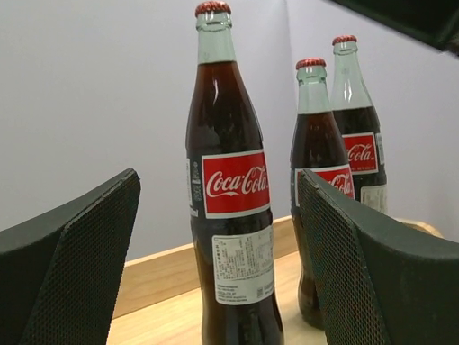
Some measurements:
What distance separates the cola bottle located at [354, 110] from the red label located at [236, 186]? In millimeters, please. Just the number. 210
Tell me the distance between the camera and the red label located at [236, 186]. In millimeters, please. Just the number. 248
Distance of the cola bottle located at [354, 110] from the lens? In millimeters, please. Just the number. 396
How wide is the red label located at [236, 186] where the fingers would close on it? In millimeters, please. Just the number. 48
